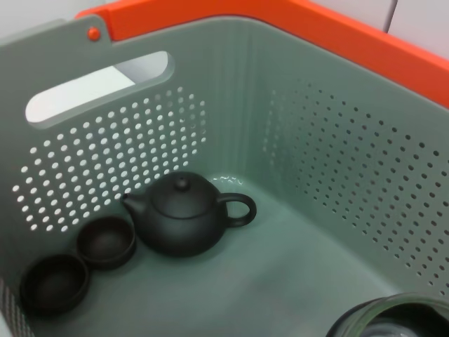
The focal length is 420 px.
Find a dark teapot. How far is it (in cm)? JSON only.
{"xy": [179, 217], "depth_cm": 34.2}
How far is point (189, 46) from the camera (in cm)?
32.9
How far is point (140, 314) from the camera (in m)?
0.34
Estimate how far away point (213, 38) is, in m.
0.33
